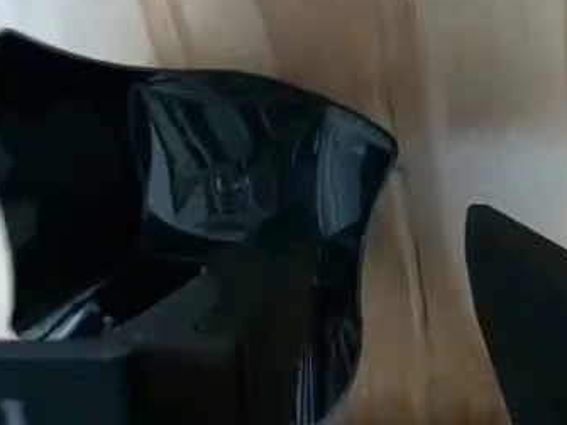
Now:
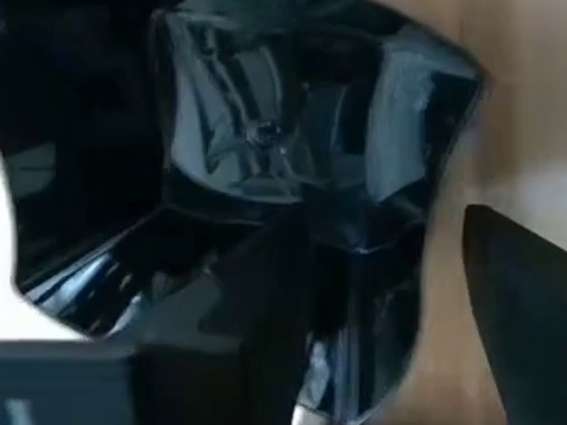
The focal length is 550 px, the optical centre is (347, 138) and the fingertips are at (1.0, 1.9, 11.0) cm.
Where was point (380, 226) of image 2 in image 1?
[329, 259]
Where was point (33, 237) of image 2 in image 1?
[26, 285]
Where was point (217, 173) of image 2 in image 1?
[184, 212]
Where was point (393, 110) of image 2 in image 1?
[335, 164]
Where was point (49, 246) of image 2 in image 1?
[41, 291]
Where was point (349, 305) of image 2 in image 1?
[305, 331]
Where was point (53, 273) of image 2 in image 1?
[45, 314]
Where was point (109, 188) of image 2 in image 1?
[94, 243]
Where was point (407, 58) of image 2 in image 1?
[344, 126]
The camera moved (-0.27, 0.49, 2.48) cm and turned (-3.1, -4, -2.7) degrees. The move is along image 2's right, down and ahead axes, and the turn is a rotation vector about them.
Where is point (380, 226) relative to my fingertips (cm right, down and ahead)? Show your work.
In image 1: (329, 259)
Lens distortion: small
With the camera's turn undone = (329, 259) rotated by (3.1, 4, 2.7) degrees = (362, 228)
Disparity in x = 362 − 380 = -18 px
Pixels from centre = 362 − 347 = 15 px
Depth = (focal length × move right − pixels from centre × move ahead) / disparity = (550 × (-0.27) − 15 × 2.48) / (-18) = (-148.5 − 37.2) / (-18) = -185.7 / (-18) = 10.3 cm
Right of the camera = (x − centre x) × depth / focal length = (380 − 347) × 10.3 / 550 = 0.6 cm
Down from the camera = (y − centre y) × depth / focal length = (226 − 138) × 10.3 / 550 = 1.6 cm
From the fingertips = (right, down, depth) − fingertips = (0.6, 1.6, 10.3) − (1.0, 1.9, 11.0) = (-0.4, -0.3, -0.7) cm
Is that point where the fingertips would close? yes
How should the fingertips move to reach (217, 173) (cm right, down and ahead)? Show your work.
In image 1: (184, 212)
Lens distortion: small
With the camera's turn undone = (184, 212) rotated by (3.1, 4, 2.7) degrees = (223, 174)
Disparity in x = 223 − 217 = 6 px, too small to triangulate
Depth by eye ≈ 11.8 cm
Right of the camera = (x − centre x) × depth / focal length = (217 − 347) × 11.8 / 550 = -2.8 cm
Down from the camera = (y − centre y) × depth / focal length = (173 − 138) × 11.8 / 550 = 0.8 cm
From the fingertips = (right, down, depth) − fingertips = (-2.8, 0.8, 11.8) − (1.0, 1.9, 11.0) = (-3.8, -1.1, 0.8) cm
Is that point where the fingertips would close? maybe
